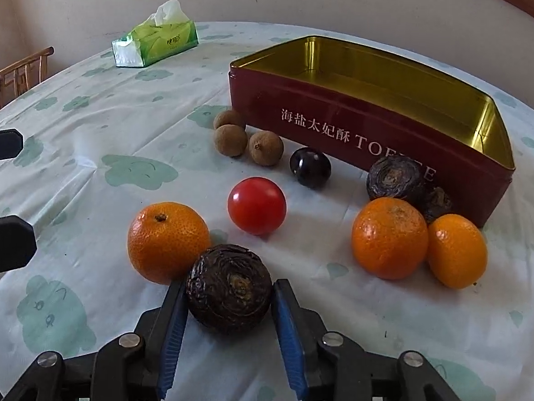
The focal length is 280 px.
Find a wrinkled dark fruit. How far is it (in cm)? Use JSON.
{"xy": [228, 281], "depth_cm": 11.0}
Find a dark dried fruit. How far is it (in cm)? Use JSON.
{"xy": [437, 203], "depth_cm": 13.2}
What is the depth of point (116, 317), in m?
0.128
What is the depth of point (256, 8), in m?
0.667
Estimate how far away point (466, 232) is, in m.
0.102
